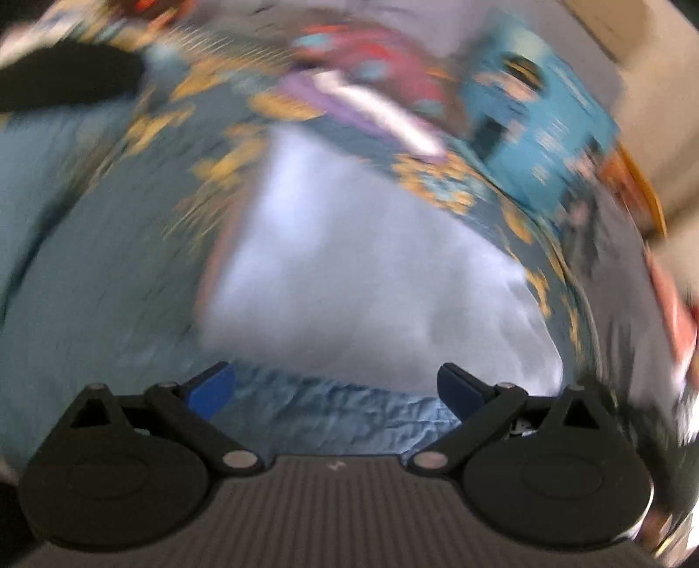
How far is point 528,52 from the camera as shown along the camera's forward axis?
429mm

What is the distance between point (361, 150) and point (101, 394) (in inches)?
15.02

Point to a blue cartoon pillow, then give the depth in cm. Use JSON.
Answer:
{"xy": [542, 127], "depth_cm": 48.6}

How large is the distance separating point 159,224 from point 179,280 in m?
0.05

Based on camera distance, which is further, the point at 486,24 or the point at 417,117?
the point at 486,24

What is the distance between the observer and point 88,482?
0.135 ft

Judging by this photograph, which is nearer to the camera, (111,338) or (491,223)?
(111,338)

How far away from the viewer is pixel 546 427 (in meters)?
0.06

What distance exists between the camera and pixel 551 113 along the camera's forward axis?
475 mm

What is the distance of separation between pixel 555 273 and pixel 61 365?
718 mm

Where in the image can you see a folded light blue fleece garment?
(371,279)

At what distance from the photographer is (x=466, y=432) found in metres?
0.07

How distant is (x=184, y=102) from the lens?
327 mm

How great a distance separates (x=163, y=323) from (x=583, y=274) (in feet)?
2.46

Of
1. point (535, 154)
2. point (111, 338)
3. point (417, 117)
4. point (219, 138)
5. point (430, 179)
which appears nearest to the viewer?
point (111, 338)

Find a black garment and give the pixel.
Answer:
(65, 83)

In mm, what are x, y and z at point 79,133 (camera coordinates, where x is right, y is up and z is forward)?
(-276, 164, 240)

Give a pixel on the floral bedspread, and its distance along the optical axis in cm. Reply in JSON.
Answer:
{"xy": [109, 284], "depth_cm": 19.5}

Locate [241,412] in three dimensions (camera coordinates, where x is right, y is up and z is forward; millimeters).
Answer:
(-61, -80, 194)

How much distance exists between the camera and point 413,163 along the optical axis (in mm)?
426

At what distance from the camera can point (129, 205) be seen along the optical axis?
23.2 cm
